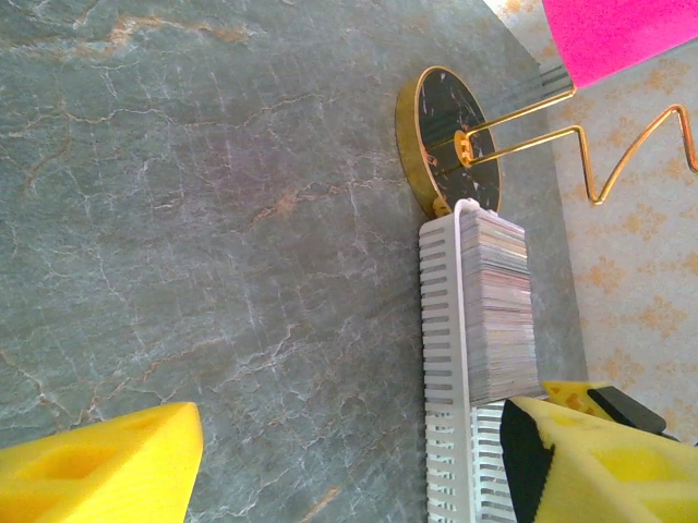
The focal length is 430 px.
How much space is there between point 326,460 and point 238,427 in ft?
0.210

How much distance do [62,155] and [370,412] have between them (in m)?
0.217

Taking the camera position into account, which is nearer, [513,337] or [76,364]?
[76,364]

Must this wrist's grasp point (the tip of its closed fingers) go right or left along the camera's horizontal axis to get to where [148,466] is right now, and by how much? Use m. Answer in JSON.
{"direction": "left", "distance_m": 0.035}

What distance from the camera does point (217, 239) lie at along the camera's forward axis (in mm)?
215

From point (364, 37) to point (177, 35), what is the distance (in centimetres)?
17.3

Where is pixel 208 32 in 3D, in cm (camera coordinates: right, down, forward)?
(-7.3, -12.5, 23.1)

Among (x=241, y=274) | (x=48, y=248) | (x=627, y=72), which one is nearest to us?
(x=48, y=248)

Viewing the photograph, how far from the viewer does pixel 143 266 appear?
0.610ft

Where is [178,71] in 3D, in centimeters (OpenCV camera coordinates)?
(-8.3, -9.6, 21.4)

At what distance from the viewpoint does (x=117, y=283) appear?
0.581 ft

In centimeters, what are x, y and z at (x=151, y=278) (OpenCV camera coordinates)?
(-8.5, 0.7, 18.8)

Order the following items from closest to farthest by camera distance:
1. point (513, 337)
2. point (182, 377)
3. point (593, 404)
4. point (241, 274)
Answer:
point (182, 377) < point (241, 274) < point (593, 404) < point (513, 337)

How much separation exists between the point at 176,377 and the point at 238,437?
44 mm

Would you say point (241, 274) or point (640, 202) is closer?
point (241, 274)

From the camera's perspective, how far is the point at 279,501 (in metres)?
0.216

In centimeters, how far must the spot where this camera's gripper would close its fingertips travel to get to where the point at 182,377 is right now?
12.3

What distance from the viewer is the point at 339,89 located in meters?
0.306

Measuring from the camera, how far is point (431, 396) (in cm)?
31.1

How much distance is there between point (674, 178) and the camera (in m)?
0.619

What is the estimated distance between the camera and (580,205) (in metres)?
0.703

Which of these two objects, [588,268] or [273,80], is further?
[588,268]

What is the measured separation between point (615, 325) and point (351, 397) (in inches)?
22.19

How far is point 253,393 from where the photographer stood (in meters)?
0.216

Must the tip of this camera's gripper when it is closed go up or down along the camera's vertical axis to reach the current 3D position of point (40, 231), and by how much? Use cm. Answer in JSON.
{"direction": "up", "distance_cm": 4.6}

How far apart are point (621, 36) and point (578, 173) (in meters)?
0.576

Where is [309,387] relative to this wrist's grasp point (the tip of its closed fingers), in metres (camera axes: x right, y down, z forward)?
(-0.021, 0.036, 0.149)
